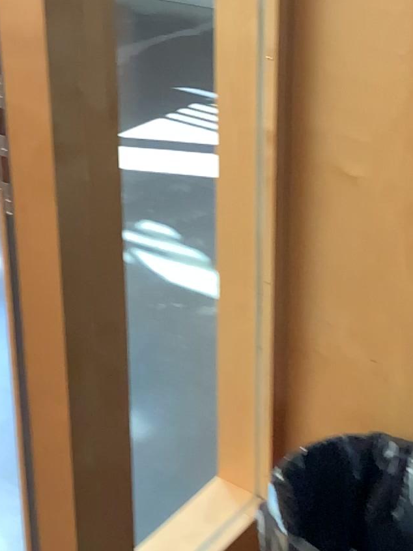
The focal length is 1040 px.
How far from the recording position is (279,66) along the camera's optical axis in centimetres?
182

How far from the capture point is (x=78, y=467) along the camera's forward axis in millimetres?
1675

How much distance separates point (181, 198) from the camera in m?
2.05

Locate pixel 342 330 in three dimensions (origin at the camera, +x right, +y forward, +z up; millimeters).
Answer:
(257, 2000, -102)

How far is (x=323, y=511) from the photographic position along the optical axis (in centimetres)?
203

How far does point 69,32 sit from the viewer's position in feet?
4.60

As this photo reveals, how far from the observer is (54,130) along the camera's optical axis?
1.46 metres

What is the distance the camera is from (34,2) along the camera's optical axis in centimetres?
139

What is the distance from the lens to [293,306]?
2.03 metres

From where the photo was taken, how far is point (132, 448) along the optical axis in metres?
2.31

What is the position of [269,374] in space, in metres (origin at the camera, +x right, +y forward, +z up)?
(0.13, 2.13, -0.20)

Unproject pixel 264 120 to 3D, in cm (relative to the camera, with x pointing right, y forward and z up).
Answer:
(11, 187, 28)
